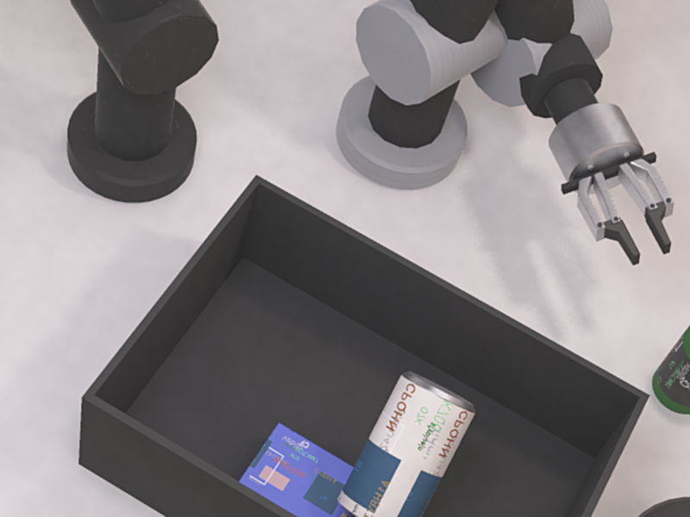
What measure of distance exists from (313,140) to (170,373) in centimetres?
30.3

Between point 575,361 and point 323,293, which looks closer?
point 575,361

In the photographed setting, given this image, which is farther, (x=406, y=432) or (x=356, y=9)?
(x=356, y=9)

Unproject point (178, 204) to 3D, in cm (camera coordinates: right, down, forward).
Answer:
(-15.7, -5.1, 133.7)

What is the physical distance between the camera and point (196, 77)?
1425 mm

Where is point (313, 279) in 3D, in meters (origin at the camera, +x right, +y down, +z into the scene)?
(-0.028, 0.019, 1.282)

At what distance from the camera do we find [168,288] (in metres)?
1.145

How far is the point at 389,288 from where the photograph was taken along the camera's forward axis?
1233mm

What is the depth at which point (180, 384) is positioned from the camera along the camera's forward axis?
123.1 centimetres

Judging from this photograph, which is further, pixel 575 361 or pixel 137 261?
pixel 137 261

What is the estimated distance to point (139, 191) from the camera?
1.310 meters

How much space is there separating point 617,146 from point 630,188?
42 millimetres

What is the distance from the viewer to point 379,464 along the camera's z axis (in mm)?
1111

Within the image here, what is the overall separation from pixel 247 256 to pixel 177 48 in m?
0.223

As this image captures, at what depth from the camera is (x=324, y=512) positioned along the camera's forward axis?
115.8 cm

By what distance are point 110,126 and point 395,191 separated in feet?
0.947

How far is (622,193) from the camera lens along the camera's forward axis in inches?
56.70
